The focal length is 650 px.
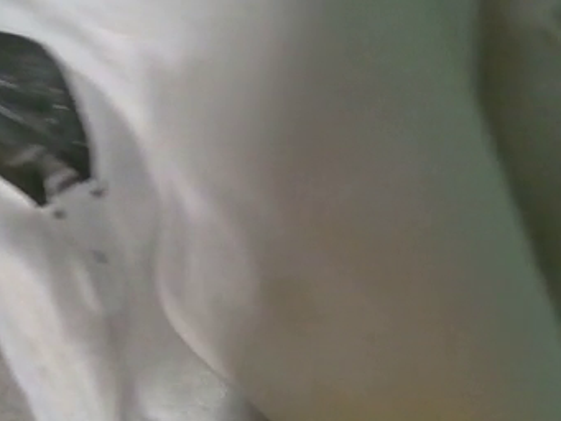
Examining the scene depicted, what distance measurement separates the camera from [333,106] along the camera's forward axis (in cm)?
6.4

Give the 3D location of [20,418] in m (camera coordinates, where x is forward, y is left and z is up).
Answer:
(0.464, 0.194, -0.156)

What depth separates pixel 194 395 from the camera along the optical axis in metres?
0.108

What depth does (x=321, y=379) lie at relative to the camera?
0.080 m

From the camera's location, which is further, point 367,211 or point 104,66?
point 104,66

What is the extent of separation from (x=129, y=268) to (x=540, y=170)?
0.250 ft

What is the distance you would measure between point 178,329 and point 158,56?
46 mm

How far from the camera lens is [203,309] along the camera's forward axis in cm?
9.2

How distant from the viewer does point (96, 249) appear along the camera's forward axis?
126mm

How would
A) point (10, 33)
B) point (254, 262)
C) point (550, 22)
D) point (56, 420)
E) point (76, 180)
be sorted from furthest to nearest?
point (56, 420) > point (76, 180) > point (10, 33) > point (254, 262) > point (550, 22)

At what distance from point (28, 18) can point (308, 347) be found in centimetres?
6.3

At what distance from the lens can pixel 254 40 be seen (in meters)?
0.067

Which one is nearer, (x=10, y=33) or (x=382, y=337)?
(x=382, y=337)

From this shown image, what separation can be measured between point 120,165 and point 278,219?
39 millimetres

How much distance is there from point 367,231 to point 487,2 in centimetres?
2.4

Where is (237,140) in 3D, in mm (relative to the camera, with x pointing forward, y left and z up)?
(76, 5, 8)

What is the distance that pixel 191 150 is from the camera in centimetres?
8.3

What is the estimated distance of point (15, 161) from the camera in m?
0.136

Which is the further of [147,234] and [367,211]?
[147,234]

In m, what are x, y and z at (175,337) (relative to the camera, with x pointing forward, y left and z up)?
(0.108, 0.018, -0.022)

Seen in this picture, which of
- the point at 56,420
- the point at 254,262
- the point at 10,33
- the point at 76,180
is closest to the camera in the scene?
the point at 254,262

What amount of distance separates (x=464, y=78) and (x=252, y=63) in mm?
23

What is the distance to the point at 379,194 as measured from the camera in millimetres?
65
